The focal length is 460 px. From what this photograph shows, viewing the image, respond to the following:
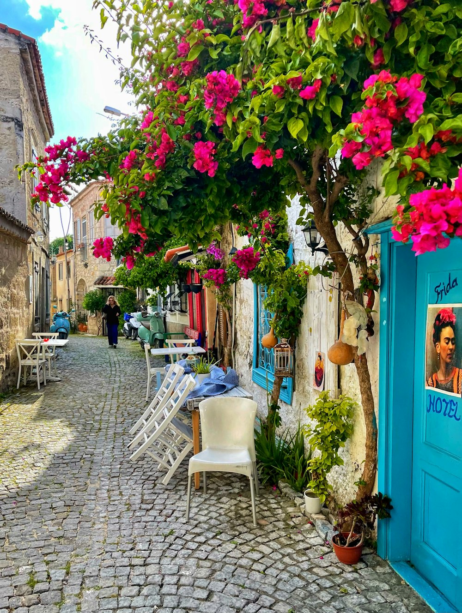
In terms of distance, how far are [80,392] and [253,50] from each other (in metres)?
8.03

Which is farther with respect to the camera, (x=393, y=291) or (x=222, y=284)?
(x=222, y=284)

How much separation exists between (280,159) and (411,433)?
6.54 ft

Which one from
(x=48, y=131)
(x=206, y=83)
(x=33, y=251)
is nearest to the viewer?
(x=206, y=83)

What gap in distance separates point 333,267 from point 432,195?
1.91 metres

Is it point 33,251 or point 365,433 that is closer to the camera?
point 365,433

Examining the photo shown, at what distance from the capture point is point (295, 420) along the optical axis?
16.1 ft

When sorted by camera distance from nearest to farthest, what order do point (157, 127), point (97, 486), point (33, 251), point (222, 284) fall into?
point (157, 127) < point (97, 486) < point (222, 284) < point (33, 251)

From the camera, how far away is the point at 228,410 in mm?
4211

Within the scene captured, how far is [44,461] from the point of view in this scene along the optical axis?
521 centimetres

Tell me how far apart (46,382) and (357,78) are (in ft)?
30.4

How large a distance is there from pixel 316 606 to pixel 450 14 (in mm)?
3045

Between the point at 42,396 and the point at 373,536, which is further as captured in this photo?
the point at 42,396

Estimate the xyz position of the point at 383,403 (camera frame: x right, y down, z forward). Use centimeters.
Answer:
(102, 65, 308)

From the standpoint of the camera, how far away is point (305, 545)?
339 centimetres

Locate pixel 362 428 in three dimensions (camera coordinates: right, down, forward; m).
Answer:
(0.97, 0.90, 3.39)

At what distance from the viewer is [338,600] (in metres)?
2.75

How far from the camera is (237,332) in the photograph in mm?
7816

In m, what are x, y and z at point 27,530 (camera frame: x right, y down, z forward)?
(-1.61, 1.77, 3.64)

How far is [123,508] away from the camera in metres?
4.03

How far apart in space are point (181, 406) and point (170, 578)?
5.59 feet

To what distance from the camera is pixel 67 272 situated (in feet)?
96.6

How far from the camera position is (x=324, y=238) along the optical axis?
315 centimetres
